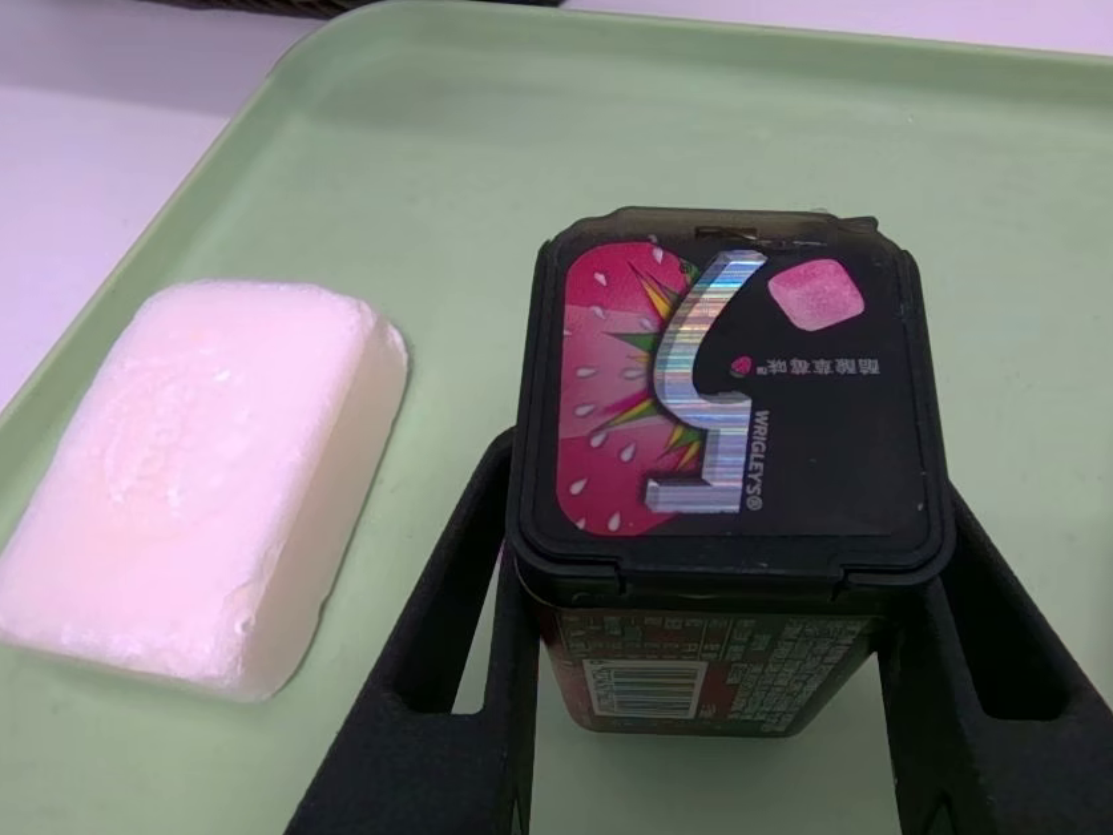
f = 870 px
**Question:** If the white soap bar were mistakenly moved to exactly where the small black packet at (728, 400) is, would it shift to the left or right?
**Answer:** right

**Question:** Reading the objects left to right like words in a sentence, does the white soap bar come before or after the small black packet at (728, 400)?
**Answer:** before

